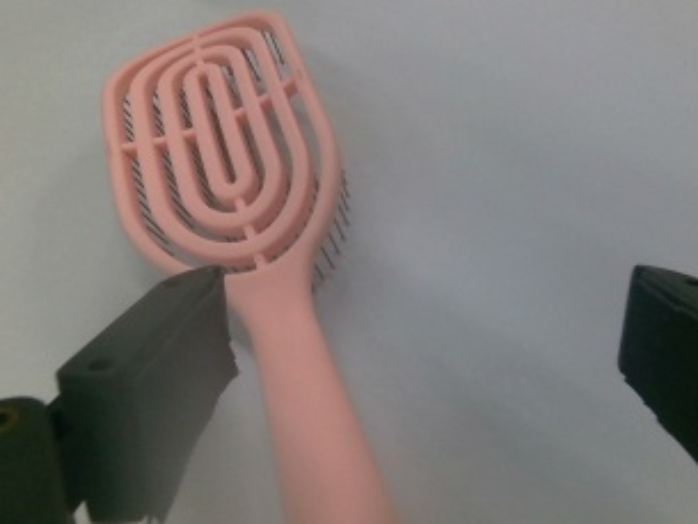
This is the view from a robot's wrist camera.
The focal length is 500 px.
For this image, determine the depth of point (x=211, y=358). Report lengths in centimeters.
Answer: Its depth is about 8.7 centimeters.
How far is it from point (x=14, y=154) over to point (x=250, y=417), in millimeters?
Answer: 154 millimeters or so.
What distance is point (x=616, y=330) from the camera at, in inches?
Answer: Around 6.3 inches.
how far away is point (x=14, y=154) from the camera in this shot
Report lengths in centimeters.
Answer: Around 21.7 centimeters.
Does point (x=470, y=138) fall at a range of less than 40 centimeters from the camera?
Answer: Yes
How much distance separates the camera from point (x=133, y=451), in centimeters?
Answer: 6.6 centimeters or so.
